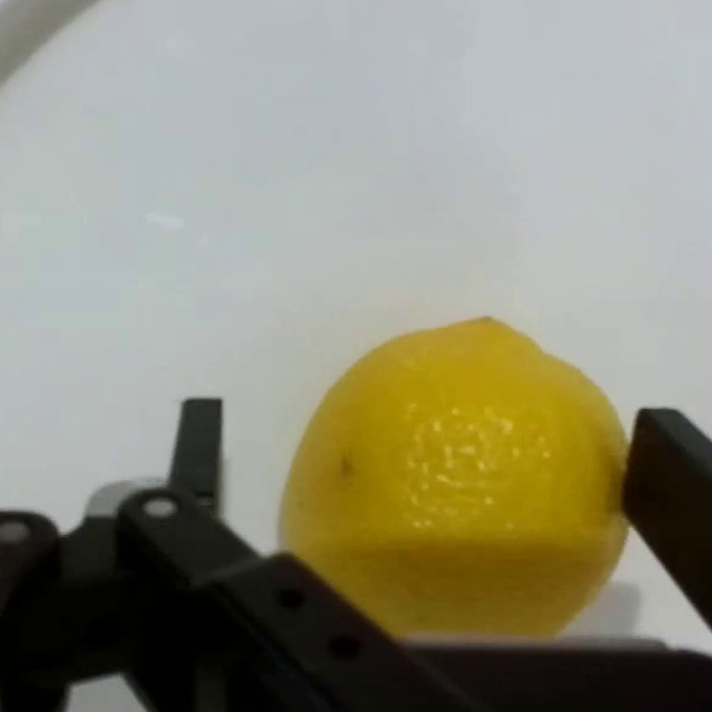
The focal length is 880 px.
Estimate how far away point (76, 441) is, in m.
0.205
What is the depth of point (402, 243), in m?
0.190
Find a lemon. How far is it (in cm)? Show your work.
Location: (451, 495)
Opposite edges: (333, 387), (599, 586)
Span in the image = sqrt((599 - 333)**2 + (586 - 387)**2) = 332 px
True span ~ 6.2 cm
Depth = focal length * true span / span in the image = 880 * 6.2 / 332 = 16.4 cm
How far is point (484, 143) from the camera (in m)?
0.181
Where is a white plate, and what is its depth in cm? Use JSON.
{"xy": [290, 130], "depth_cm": 17.8}
